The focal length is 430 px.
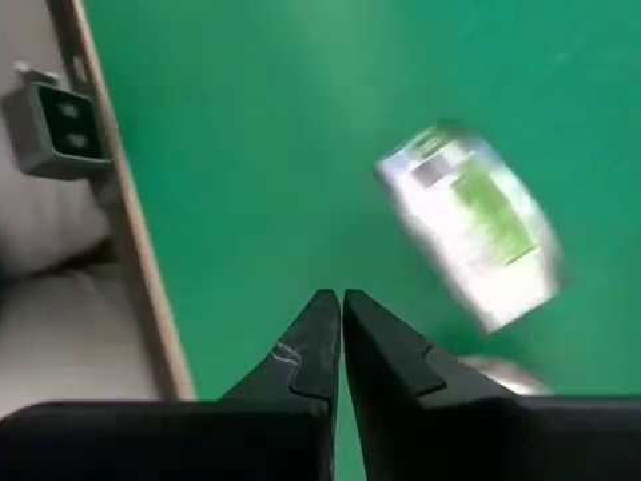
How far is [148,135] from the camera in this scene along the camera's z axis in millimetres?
261

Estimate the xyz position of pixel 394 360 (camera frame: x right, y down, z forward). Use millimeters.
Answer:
(12, 19, 69)

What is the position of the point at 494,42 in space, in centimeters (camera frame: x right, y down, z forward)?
(8.6, -9.8, 21.6)

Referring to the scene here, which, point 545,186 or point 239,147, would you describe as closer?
point 545,186

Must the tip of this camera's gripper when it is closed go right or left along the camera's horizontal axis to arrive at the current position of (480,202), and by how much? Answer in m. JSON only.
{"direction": "right", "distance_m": 0.045}

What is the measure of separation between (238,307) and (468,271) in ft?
0.48

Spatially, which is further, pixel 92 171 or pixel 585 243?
pixel 92 171

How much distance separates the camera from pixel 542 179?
21.3 cm

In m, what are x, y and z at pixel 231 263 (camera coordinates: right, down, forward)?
(-0.052, 0.013, 0.251)

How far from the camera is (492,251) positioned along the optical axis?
14.2 cm

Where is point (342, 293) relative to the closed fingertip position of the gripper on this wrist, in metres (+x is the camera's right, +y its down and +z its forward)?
(0.005, 0.011, 0.127)

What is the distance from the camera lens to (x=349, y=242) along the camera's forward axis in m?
0.24

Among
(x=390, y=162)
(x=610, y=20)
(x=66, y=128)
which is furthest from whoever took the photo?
(x=66, y=128)

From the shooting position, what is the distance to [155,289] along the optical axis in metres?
0.26

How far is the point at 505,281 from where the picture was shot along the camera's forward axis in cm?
14.3

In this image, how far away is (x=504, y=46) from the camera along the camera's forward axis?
8.48 inches

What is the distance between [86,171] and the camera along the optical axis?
0.803 feet

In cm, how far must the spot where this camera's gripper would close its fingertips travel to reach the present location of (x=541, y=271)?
7.5

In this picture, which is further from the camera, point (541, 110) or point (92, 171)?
point (92, 171)

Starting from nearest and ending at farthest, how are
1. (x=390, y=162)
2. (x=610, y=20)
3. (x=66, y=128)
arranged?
1. (x=390, y=162)
2. (x=610, y=20)
3. (x=66, y=128)

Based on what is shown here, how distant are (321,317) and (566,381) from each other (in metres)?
0.18

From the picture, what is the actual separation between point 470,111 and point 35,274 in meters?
0.47

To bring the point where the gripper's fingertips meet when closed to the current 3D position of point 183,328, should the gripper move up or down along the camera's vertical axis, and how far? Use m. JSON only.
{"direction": "down", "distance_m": 0.035}

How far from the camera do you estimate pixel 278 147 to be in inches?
9.57

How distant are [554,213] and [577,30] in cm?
8.7

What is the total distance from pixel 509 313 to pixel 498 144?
0.10 metres

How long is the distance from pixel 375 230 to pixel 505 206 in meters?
0.10
